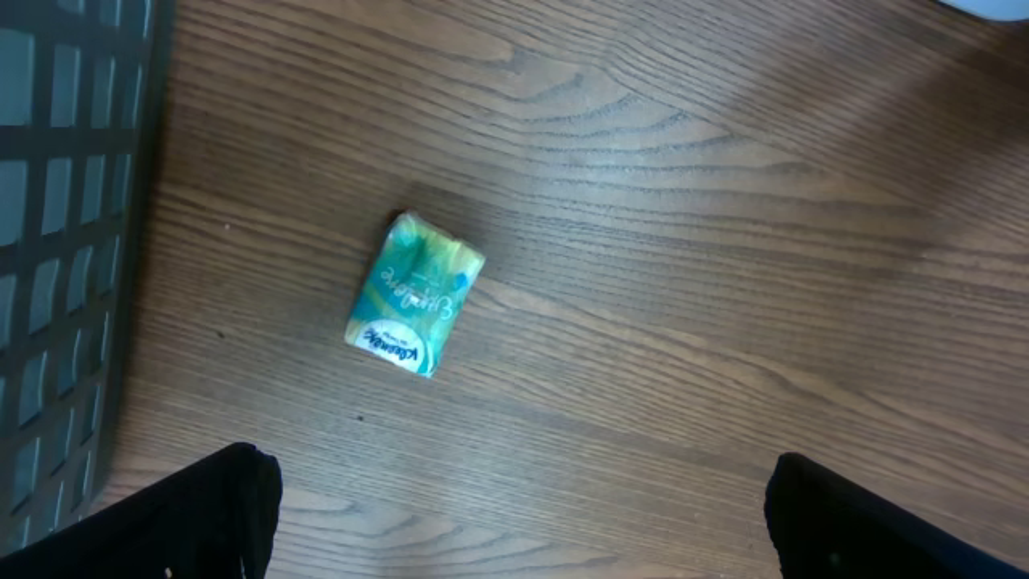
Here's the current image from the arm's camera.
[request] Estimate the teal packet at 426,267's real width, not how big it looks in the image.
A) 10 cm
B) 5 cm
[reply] B
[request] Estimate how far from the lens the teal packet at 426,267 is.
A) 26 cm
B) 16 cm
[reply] A
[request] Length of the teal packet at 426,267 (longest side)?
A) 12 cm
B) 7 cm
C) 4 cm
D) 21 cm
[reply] B
